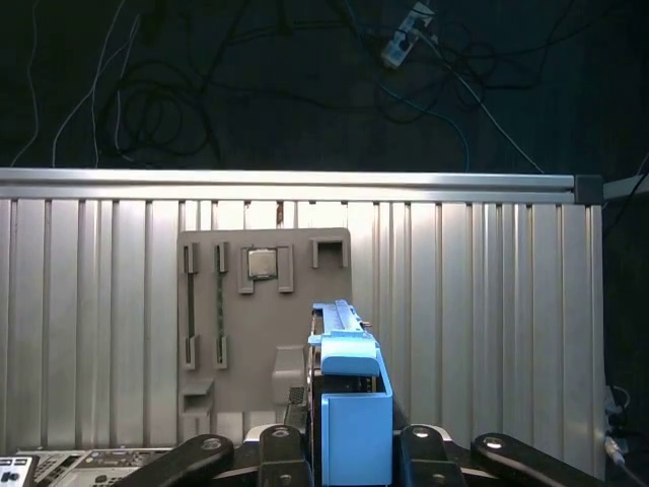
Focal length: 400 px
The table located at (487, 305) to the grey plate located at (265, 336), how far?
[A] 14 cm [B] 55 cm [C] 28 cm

[C]

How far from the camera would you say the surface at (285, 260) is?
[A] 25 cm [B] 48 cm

[B]

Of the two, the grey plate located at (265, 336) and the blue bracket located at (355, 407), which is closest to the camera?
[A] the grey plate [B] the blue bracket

[B]

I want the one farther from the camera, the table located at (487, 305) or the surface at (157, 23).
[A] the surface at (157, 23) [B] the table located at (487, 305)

[A]

